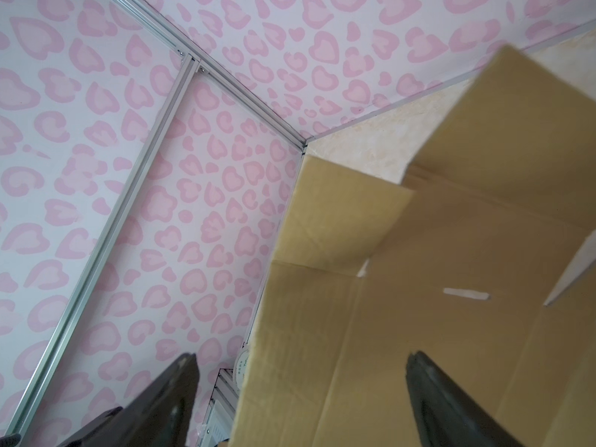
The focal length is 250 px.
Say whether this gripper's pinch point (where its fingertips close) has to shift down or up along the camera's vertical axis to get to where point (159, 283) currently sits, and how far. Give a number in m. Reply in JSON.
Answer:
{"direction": "down", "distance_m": 0.092}

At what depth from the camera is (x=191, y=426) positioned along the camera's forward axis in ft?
2.259

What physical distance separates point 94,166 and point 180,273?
0.990 feet

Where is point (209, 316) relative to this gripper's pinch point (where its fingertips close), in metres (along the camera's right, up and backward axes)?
(-0.253, -0.197, -0.621)

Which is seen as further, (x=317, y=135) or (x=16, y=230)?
(x=317, y=135)

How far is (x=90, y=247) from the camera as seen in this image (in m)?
0.554

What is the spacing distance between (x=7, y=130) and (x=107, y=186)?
17.5 cm

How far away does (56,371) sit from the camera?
1.708 ft

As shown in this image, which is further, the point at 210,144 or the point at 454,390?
the point at 210,144

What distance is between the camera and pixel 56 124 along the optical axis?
520 millimetres

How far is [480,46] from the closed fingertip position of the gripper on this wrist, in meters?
0.600

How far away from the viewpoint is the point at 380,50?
0.518 m

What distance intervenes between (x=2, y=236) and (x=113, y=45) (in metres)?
0.439

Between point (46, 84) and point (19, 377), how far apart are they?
54.4cm

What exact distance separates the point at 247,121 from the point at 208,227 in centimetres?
33.0

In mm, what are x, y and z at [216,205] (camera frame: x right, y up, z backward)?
(-236, 48, -726)

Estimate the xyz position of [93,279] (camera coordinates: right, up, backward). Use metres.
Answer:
(-0.426, -0.110, -0.524)

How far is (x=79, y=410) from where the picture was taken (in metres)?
0.544

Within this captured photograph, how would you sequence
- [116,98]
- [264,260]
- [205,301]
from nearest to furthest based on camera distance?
1. [116,98]
2. [205,301]
3. [264,260]

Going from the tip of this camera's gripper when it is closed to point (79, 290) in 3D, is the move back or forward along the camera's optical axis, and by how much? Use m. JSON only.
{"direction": "forward", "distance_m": 0.414}

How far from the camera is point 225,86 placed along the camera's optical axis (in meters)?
0.720

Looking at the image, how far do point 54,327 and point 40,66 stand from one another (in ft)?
1.625

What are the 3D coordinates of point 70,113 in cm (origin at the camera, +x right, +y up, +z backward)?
(-48.1, 21.8, -53.4)

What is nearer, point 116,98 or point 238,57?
point 116,98

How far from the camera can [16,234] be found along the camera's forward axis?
487mm

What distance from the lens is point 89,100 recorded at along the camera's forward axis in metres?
0.552

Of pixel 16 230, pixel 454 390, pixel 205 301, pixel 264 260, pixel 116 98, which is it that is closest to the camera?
pixel 454 390
